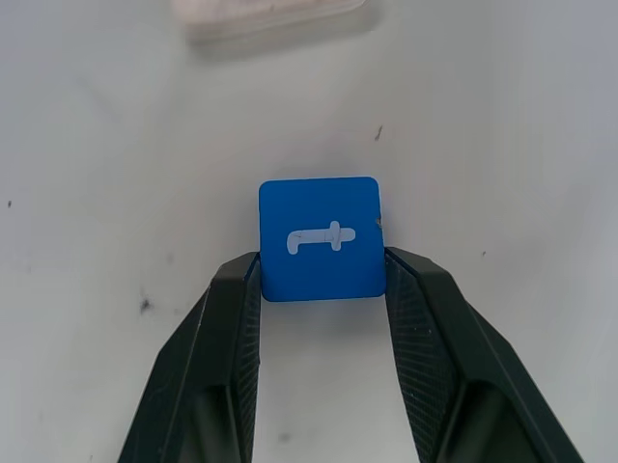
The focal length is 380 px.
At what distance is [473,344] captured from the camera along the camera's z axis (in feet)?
0.206

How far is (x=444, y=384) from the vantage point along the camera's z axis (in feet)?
0.204

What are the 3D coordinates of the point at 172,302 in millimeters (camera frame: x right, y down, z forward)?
(-37, 20, 107)

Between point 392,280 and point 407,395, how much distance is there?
0.025 meters

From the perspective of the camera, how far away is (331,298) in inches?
3.64

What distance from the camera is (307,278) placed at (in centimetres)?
9.3

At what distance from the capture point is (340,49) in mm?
117

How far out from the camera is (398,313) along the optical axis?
87mm

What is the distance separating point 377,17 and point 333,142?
0.043 meters

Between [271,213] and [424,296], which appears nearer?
[424,296]

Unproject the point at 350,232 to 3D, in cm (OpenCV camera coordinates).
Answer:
(1.1, 0.0, 9.5)

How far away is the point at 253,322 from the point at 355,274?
0.028 m

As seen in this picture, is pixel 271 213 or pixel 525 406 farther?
pixel 271 213

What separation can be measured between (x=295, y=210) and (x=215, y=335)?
0.042 metres

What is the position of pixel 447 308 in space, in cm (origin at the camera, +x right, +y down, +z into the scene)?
(2.6, 1.4, 6.8)

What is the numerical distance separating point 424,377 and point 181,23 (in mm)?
116

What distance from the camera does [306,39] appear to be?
0.117m

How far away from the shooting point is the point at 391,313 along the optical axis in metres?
0.092

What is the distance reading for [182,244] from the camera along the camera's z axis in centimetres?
10.9

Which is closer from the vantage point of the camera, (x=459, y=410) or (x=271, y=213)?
(x=459, y=410)

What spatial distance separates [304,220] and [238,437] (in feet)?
0.168
